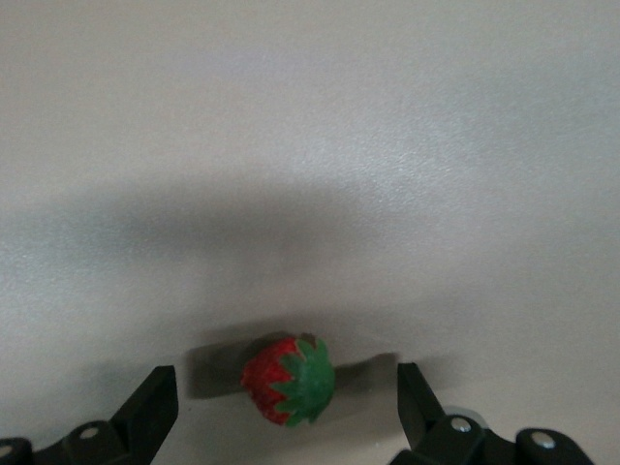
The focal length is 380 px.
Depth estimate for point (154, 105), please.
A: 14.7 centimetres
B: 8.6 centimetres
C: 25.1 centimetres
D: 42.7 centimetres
A

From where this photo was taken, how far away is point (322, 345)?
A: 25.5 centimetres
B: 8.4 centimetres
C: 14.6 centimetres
C

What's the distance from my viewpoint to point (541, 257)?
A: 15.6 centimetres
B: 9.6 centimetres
A

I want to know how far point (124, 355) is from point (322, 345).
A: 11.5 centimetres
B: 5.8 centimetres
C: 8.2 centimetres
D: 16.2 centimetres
C

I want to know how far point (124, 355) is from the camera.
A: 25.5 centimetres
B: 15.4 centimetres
B

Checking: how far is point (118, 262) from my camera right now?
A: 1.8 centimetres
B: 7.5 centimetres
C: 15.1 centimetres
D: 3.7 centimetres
C

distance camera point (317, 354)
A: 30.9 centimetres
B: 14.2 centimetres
B

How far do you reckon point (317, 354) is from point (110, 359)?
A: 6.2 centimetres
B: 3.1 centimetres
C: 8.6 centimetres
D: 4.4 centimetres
C

